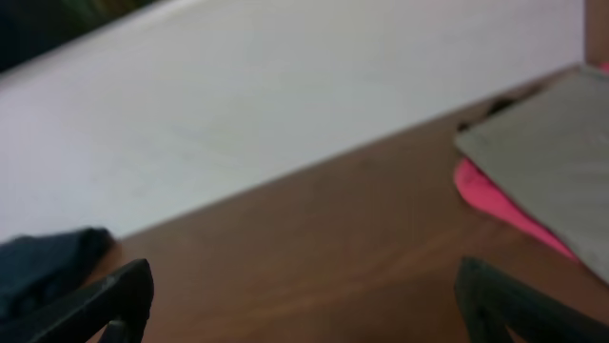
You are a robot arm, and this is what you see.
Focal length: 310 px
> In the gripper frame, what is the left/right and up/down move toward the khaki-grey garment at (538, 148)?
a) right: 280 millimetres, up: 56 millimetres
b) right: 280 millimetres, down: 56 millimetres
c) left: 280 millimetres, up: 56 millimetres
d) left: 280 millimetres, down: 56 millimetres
b)
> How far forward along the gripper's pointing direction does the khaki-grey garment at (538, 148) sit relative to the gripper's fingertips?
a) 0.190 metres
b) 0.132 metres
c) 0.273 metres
c)
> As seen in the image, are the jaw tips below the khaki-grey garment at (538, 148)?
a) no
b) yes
b)
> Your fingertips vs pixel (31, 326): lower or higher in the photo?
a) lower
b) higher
b)
